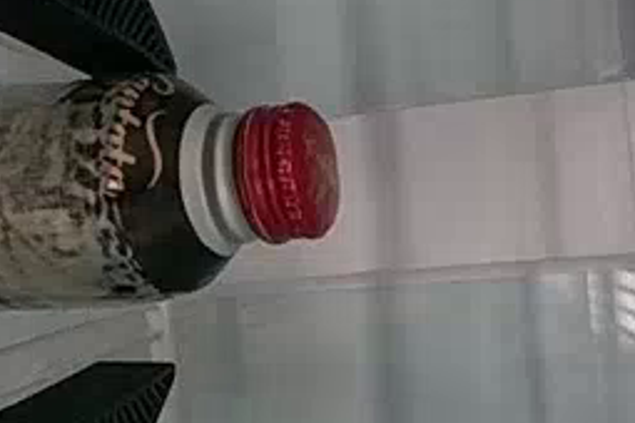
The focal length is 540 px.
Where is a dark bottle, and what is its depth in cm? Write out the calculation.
Location: (98, 185)
Edges: (113, 80), (134, 300)
Span in the image = sqrt((134 - 113)^2 + (300 - 80)^2) = 221 px
True span ≈ 5.7 cm
Distance from the camera = focal length * true span / span in the image = 540 * 5.7 / 221 = 13.9 cm
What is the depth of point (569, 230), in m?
0.261
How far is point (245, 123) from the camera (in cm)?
13.7
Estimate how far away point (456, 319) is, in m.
0.293
